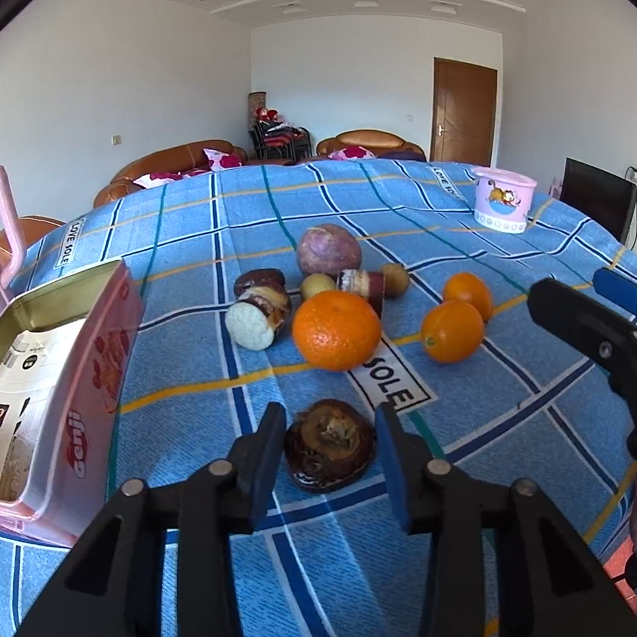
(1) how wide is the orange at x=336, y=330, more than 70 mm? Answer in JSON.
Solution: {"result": false}
